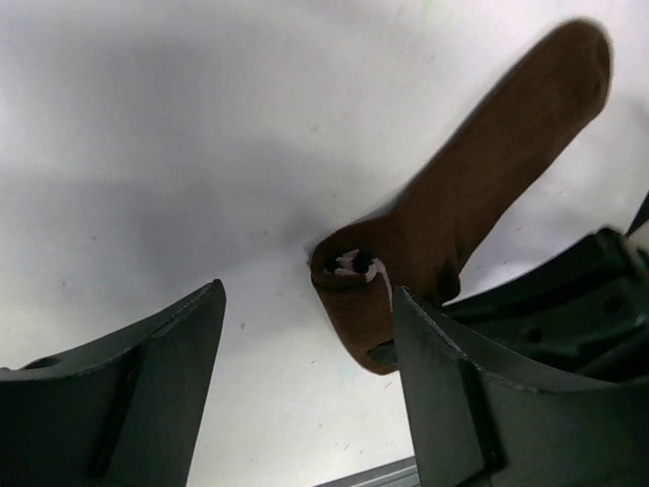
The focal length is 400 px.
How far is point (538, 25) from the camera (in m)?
0.190
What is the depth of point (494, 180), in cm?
22.7
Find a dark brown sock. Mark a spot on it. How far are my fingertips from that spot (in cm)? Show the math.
Where the fingertips would meet: pixel (307, 293), depth: about 14.9 cm
Dark brown sock: pixel (555, 90), depth: about 21.3 cm
Ahead = object depth - fingertip depth = 21.3 - 14.9 = 6.4 cm
Right of the fingertips: about 13.2 cm
Down from the fingertips: about -10.2 cm
Total distance = sqrt(ahead^2 + right^2 + down^2) = sqrt(6.4^2 + 13.2^2 + (-10.2)^2) = 17.9 cm
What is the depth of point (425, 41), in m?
0.163
